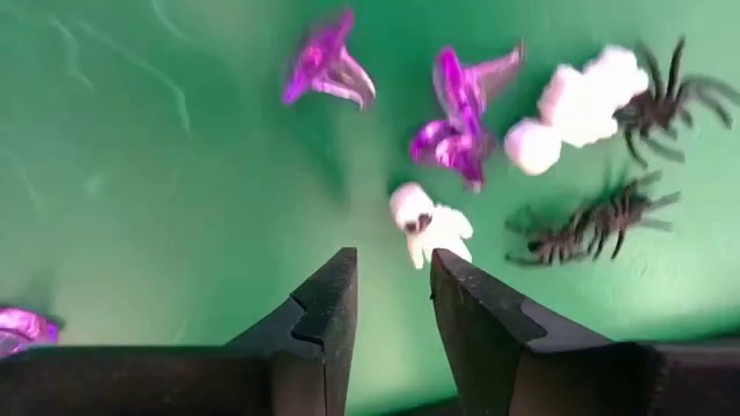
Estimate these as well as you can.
Query: How far away from the fingertips is the white ghost located at (430,227)? I need it in centimeters. Just the number.
Result: 1.6
